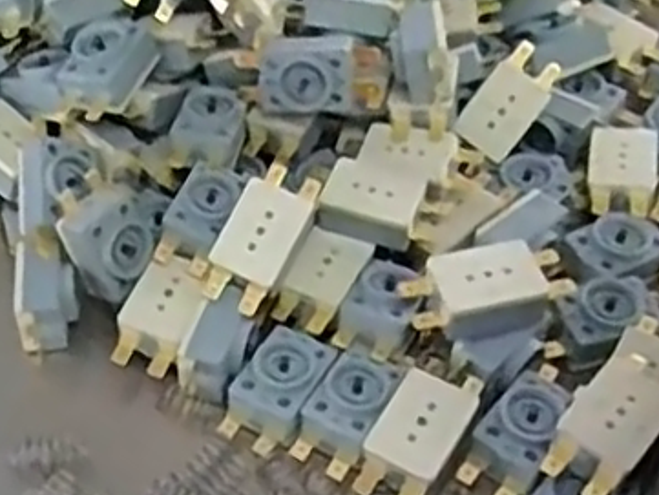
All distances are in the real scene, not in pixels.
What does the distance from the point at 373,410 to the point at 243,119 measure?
143 mm

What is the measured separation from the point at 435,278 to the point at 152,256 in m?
0.110

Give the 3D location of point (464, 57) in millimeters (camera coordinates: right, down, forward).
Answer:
(59, -84, 462)

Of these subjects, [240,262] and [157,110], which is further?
[157,110]

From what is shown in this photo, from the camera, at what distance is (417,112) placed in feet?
1.423

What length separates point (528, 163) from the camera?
0.451 metres

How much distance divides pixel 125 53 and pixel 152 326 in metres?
0.111

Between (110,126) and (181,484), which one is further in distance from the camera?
(110,126)

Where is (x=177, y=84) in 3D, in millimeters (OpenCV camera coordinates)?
(-66, -71, 448)

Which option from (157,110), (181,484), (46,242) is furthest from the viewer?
(157,110)

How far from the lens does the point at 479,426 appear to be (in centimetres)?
36.3

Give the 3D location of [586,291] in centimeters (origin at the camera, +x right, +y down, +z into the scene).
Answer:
(9.8, 1.7, 40.4)

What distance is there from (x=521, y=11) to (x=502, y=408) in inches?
8.41

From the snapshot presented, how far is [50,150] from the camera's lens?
1.320 ft

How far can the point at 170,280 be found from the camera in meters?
0.396

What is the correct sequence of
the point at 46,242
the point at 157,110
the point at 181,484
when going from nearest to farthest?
the point at 181,484
the point at 46,242
the point at 157,110

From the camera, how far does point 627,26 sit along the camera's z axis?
0.504 meters

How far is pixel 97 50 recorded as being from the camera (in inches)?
16.29

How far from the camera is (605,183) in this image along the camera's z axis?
0.437 m

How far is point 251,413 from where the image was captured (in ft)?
1.216

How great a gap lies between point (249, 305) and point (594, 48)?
20.9cm

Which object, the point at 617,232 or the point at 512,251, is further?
the point at 617,232

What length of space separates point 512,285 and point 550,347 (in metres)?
0.043
